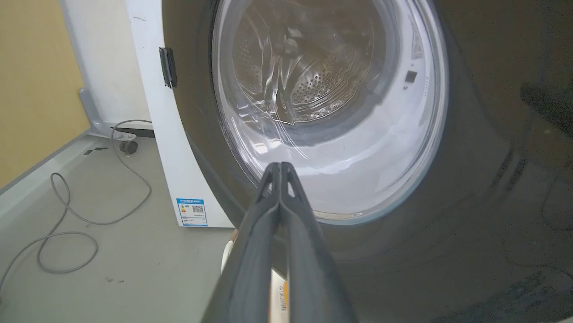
**Question:** How far is pixel (x=107, y=182) from me, looking through this camera?
(1) 148 centimeters (2) 41 centimeters (3) 78 centimeters
**Answer:** 3

**Question:** Tell me how far into the scene pixel (x=52, y=170) sits, measured from the camera.
(1) 216 centimeters (2) 47 centimeters (3) 130 centimeters (4) 78 centimeters
**Answer:** 4

**Question:** Give me the direct distance from pixel (x=141, y=142) to pixel (x=52, y=170).
(1) 33 centimeters (2) 47 centimeters (3) 23 centimeters (4) 16 centimeters
**Answer:** 1

**Question:** quick q: pixel (x=137, y=311) farther from cam than pixel (x=145, y=131)?
(1) Yes (2) No
**Answer:** 2

**Question:** Tell me the distance between the camera and pixel (x=160, y=230).
(1) 139 centimeters (2) 304 centimeters (3) 666 centimeters (4) 63 centimeters
**Answer:** 4

